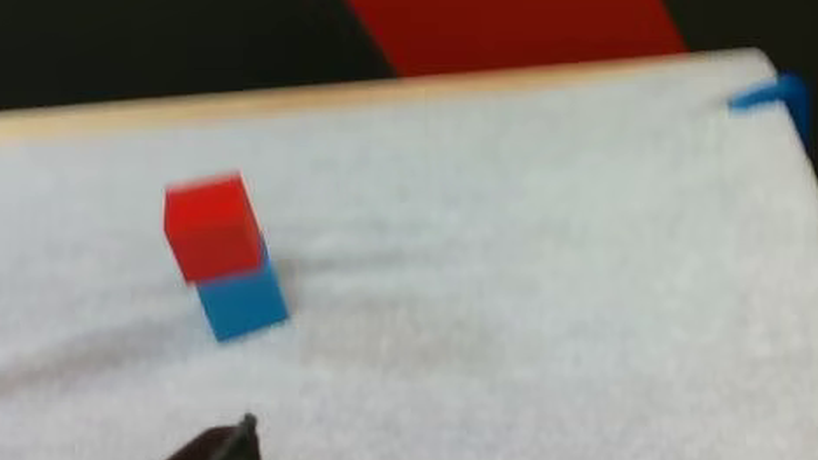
The red cube @ 214,235 measures 4 cm across.
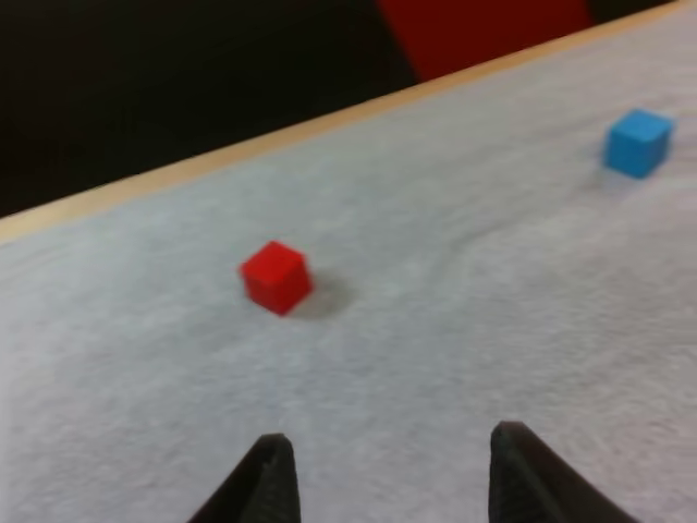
The blue cube @ 637,146 measures 5 cm across.
